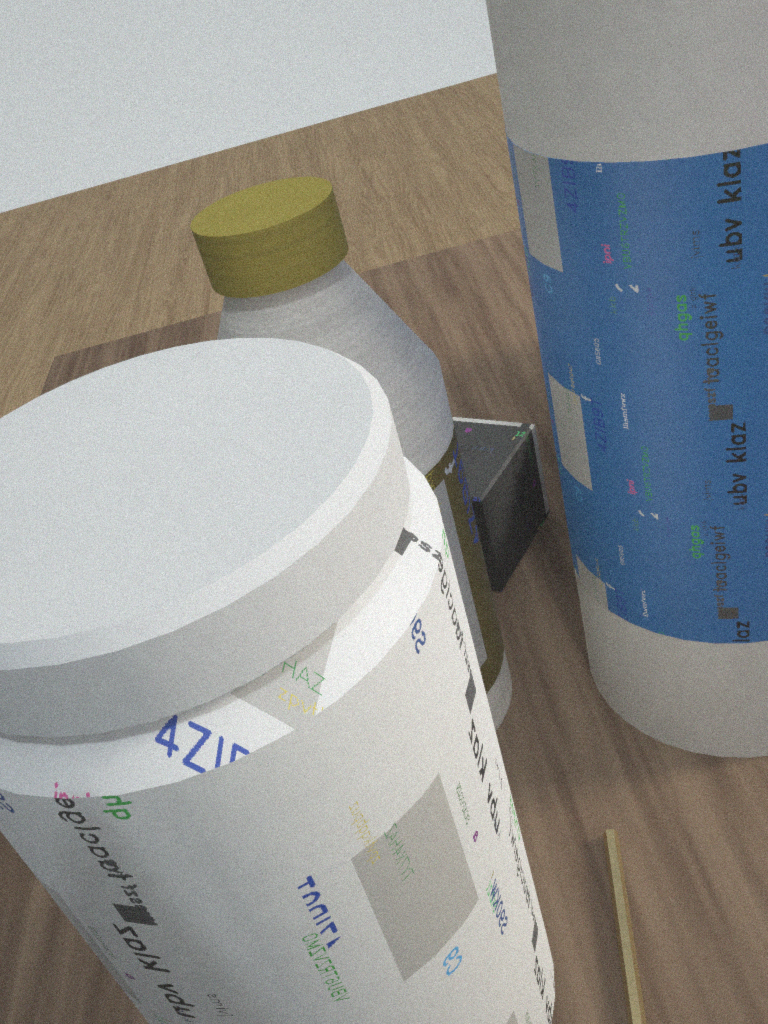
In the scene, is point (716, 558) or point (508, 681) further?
point (508, 681)

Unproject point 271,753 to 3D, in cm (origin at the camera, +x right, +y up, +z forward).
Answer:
(-1.3, -2.8, 11.1)

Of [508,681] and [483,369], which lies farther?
[483,369]

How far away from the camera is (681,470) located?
0.630 ft

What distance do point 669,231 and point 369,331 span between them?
6.5 cm

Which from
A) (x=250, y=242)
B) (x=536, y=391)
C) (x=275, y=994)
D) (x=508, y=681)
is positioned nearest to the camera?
(x=275, y=994)

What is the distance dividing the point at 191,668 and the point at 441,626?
3.8 centimetres

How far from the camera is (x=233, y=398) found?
0.447ft

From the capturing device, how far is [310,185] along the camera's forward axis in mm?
199

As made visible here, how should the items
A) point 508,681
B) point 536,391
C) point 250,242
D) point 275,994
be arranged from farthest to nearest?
point 536,391 > point 508,681 > point 250,242 > point 275,994

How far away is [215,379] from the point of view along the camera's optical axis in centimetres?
14.3

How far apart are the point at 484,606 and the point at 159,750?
0.479 ft

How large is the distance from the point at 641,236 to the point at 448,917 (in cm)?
11.6

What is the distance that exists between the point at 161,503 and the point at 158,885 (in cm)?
4.7

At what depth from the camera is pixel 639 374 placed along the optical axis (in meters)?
0.183

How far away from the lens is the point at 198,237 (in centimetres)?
19.1

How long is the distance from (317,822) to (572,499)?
0.412 feet

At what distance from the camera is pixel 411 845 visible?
0.435ft

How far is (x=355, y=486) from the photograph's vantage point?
0.372 feet

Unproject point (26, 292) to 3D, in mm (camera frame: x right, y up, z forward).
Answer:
(-1257, 772, 3394)

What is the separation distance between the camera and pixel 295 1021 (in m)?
0.140

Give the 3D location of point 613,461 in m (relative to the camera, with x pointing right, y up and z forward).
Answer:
(0.048, 0.011, 0.201)

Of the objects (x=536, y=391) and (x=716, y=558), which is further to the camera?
(x=536, y=391)
